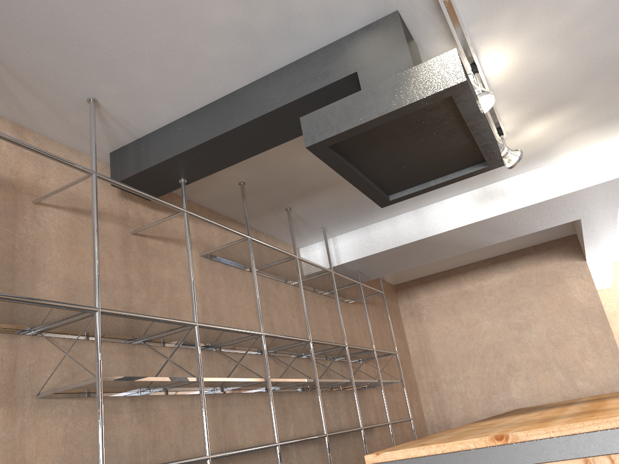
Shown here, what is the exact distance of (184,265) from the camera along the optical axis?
312 centimetres

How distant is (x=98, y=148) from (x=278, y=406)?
1990 millimetres

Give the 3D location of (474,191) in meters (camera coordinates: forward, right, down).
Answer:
(3.99, 1.23, -0.30)

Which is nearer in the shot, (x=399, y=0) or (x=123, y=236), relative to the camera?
(x=399, y=0)

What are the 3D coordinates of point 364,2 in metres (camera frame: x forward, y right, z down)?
(2.04, 0.21, -0.87)

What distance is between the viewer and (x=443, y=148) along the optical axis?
2092 millimetres

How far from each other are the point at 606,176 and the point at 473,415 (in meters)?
3.38

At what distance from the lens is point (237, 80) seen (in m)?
2.35

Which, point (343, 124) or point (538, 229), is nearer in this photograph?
point (343, 124)

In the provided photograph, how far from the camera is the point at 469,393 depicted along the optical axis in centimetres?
602

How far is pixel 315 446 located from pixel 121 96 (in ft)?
8.92

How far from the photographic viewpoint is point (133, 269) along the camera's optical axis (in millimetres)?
2734

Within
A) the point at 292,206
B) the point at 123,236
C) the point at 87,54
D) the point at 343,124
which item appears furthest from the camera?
the point at 292,206

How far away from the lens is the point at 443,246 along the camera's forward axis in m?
4.38

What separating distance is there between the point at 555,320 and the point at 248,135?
184 inches

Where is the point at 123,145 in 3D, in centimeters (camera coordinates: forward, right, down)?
(267, -93, -43)

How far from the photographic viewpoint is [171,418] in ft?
8.68

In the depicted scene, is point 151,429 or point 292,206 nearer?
point 151,429

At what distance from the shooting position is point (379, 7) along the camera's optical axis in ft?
6.81

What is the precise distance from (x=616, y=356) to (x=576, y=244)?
1.21 metres

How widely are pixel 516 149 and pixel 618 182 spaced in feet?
3.44

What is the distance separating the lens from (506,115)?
9.95ft

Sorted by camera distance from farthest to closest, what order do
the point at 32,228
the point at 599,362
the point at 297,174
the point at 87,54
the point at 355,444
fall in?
1. the point at 599,362
2. the point at 355,444
3. the point at 297,174
4. the point at 32,228
5. the point at 87,54
